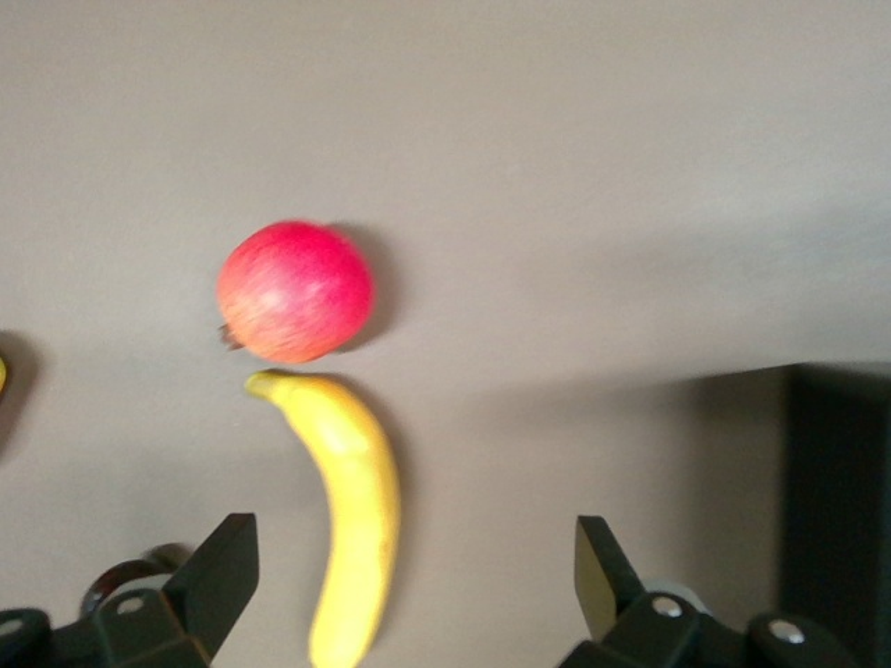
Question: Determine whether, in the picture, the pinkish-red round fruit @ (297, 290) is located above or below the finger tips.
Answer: In the picture, the pinkish-red round fruit @ (297, 290) is above the finger tips.

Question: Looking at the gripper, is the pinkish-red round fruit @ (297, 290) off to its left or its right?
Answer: Looks like left.

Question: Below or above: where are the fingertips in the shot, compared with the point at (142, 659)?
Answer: In the shot, the fingertips are above the point at (142, 659).

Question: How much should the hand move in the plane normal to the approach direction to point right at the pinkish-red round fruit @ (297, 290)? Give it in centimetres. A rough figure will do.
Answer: The gripper should go 6 cm left and 8 cm up.

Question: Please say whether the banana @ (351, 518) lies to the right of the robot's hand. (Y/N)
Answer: N

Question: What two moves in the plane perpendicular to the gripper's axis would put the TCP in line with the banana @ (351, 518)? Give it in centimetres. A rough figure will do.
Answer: The alignment correction needed for the banana @ (351, 518) in the tool frame is 5 cm left and 5 cm down.

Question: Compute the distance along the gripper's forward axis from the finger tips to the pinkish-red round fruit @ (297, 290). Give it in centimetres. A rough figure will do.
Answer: Approx. 10 cm.

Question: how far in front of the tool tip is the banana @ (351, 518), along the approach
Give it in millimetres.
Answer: About 136 mm.

